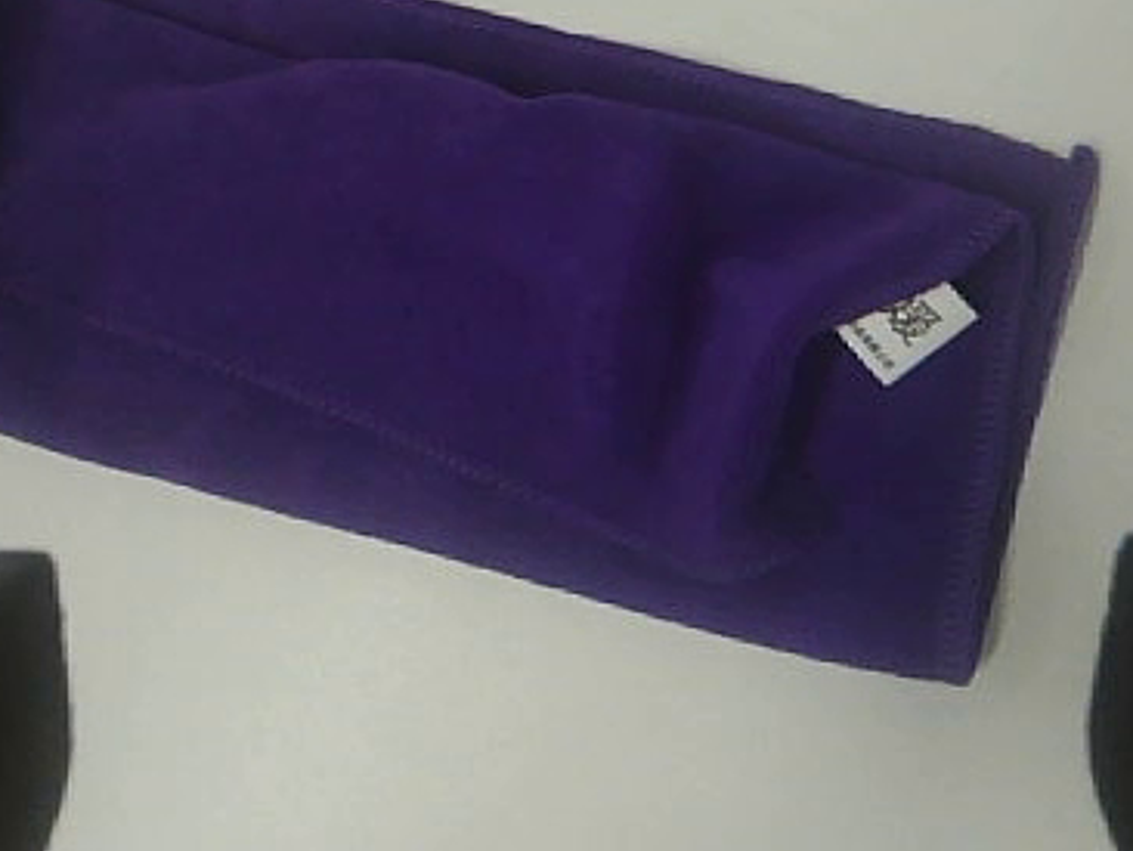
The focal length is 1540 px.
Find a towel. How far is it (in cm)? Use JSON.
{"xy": [422, 292], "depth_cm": 34.7}
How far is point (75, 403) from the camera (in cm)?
36.4
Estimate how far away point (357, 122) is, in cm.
34.9
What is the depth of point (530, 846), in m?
0.33
